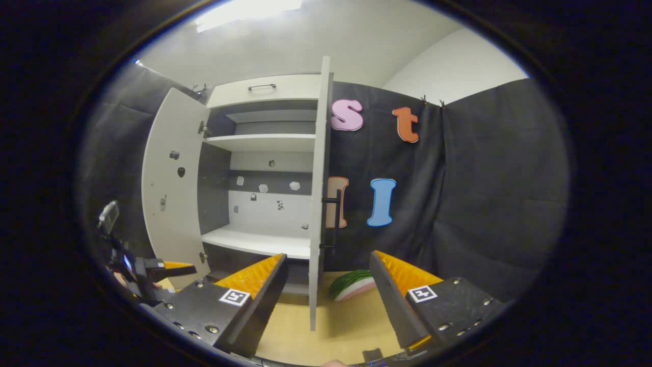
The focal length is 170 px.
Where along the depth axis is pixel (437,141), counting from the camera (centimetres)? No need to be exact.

roughly 86 cm

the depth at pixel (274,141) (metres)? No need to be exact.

roughly 0.53 m

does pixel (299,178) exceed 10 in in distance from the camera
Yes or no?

yes

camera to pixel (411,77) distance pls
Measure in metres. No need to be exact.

roughly 1.22 m

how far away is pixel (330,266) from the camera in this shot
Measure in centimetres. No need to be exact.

roughly 90 cm

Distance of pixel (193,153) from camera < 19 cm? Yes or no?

no

